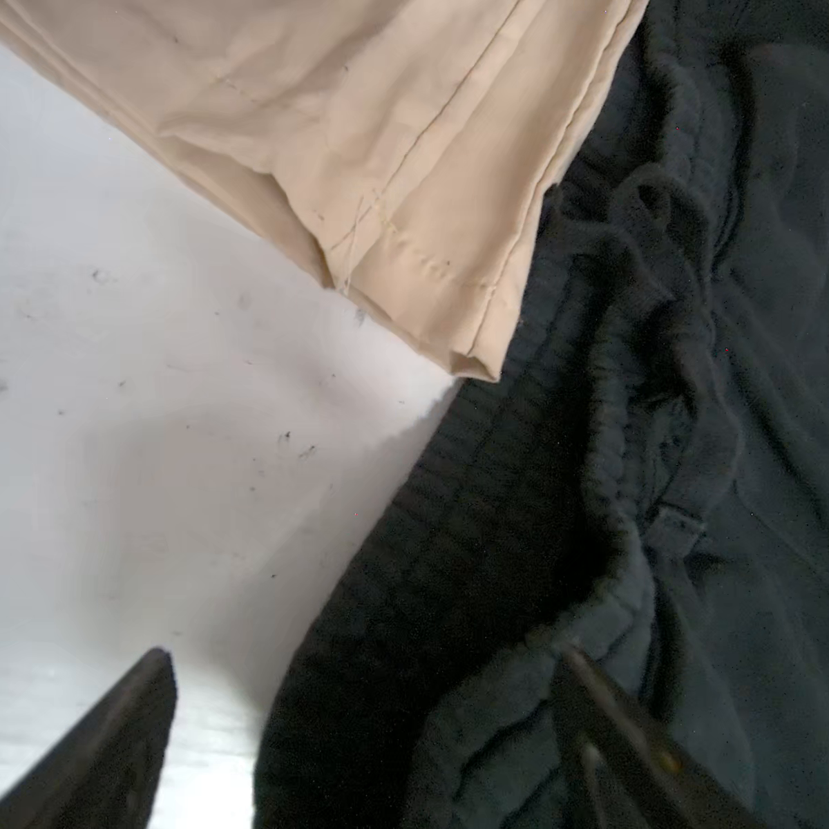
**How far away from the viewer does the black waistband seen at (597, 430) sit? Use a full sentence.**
The estimated depth of the black waistband seen at (597, 430) from the camera is 14.4 cm.

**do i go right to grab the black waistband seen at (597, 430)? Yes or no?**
yes

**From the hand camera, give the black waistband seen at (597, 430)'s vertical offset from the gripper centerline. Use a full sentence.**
In the tool frame, the up-or-down offset from the tool line to the black waistband seen at (597, 430) is 1.6 cm up.

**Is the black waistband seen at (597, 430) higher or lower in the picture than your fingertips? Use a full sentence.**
In the picture, the black waistband seen at (597, 430) appears higher than the fingertips.

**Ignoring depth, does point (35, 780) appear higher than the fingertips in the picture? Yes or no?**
No.

